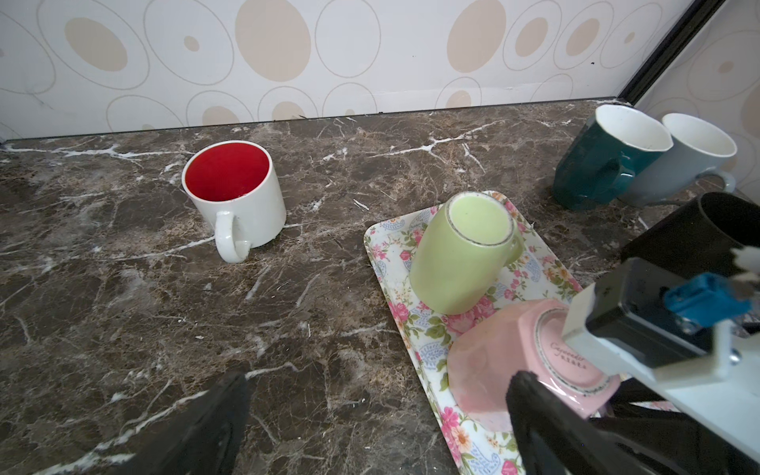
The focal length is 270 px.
Turn the image a quarter turn anticlockwise: which of the pink mug at pixel [493, 362] or the green mug at pixel [460, 255] is then nearer the left-hand edge? Return JSON. -> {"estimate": "the green mug"}
Tearing strips off a print of this image starting at its bottom, which of the pink mug at pixel [493, 362] or the green mug at pixel [460, 255] is torn away first? Return JSON. -> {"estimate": "the pink mug"}
